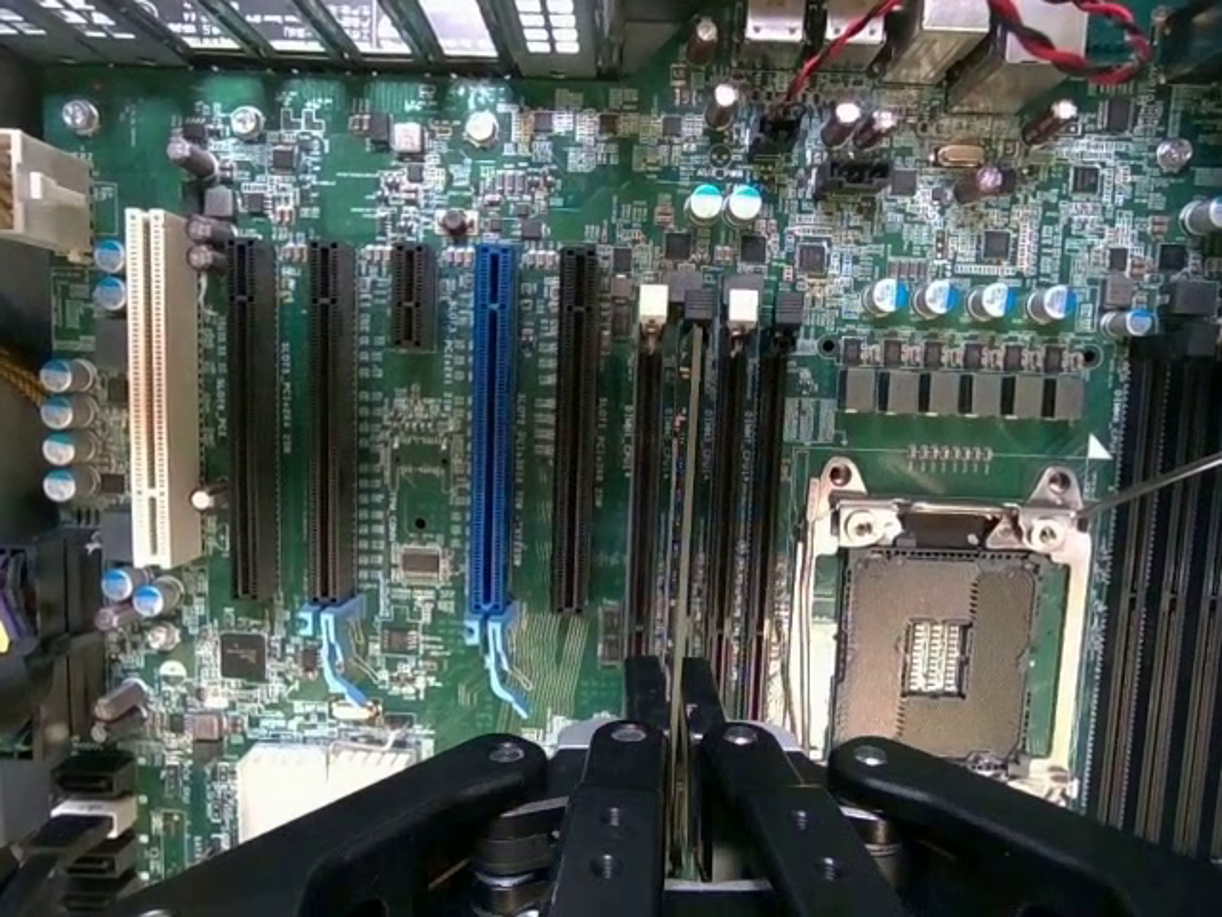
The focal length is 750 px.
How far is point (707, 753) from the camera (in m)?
0.109
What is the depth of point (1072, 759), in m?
0.198
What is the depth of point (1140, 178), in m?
0.185
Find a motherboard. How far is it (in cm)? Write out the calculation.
Pixel: (472, 392)
Opposite edges: (49, 473), (1126, 388)
Apparent size = sqrt((1126 - 49)^2 + (473 - 388)^2) = 1080 px
True size: about 27.3 cm
Distance from the camera = focal length * true size / apparent size = 750 * 27.3 / 1080 = 19.0 cm
